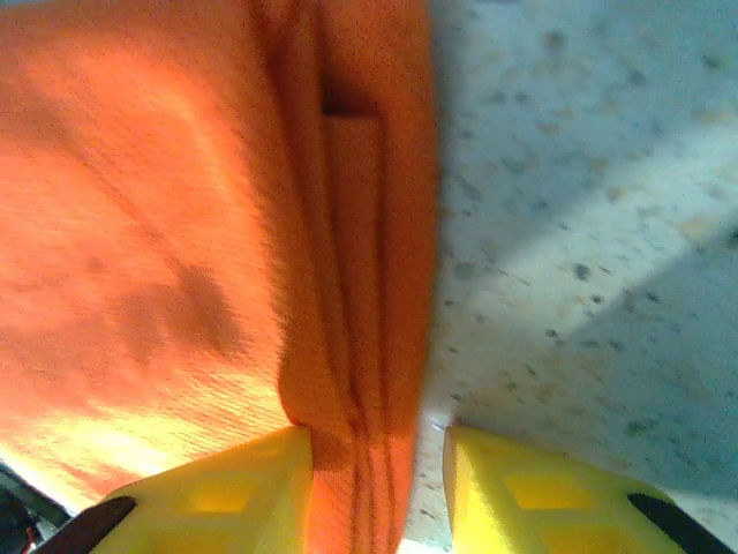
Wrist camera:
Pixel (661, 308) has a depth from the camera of 6.1 cm.
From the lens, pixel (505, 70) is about 5.7 cm away.
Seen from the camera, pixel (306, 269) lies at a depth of 7.2 cm.
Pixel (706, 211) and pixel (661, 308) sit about 1.4 cm from each other.
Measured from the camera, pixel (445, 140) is 6.5 cm away.
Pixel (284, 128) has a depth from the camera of 6.8 cm.
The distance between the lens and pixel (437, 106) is 6.3 cm.
